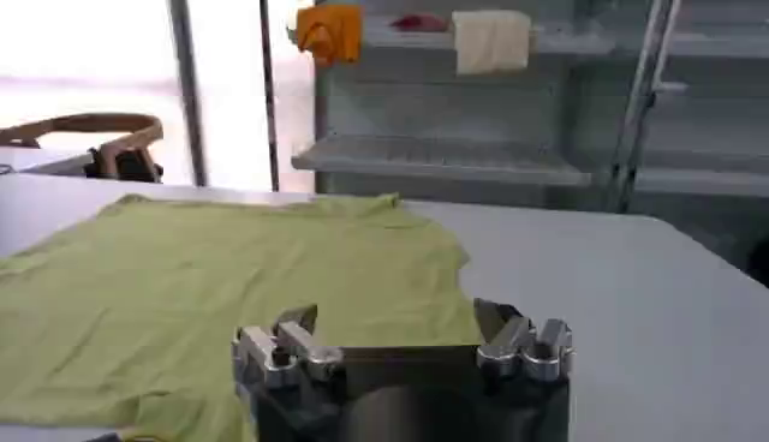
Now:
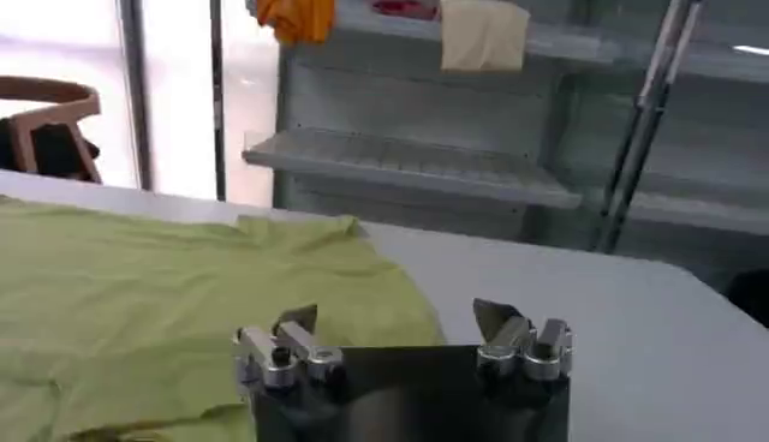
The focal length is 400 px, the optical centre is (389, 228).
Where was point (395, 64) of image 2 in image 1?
[417, 71]
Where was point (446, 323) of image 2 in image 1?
[465, 255]
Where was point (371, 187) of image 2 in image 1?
[402, 183]
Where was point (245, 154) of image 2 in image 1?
[293, 160]
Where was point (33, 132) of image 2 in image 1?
[116, 158]
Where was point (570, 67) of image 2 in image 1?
[576, 60]
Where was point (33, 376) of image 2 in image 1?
[220, 282]
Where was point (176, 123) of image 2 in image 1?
[226, 140]
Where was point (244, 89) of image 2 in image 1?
[289, 107]
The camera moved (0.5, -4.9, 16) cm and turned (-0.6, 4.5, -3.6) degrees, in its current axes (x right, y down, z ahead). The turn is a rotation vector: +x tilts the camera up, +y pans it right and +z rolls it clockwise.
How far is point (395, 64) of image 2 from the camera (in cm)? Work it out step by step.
In image 1: (417, 71)
Lens distortion: small
Without the rotation = (417, 71) rotated by (0.6, -4.5, 3.6) degrees = (396, 68)
Shift in y = 68 − 64 = 4 px, too small to triangulate
Depth ≈ 129.9 cm
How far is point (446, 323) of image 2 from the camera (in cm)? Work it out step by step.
In image 1: (465, 255)
Lens distortion: small
Without the rotation = (465, 255) rotated by (0.6, -4.5, 3.6) degrees = (431, 254)
Shift in y = 254 − 323 = -69 px
Pixels from centre = 254 − 228 = 26 px
Depth = (focal length × move down − pixels from centre × move ahead) ÷ shift = (400 × (-4.9) − 26 × 16) ÷ (-69) = (-1960 − 416) ÷ (-69) = -2376 ÷ (-69) = 34.4 cm
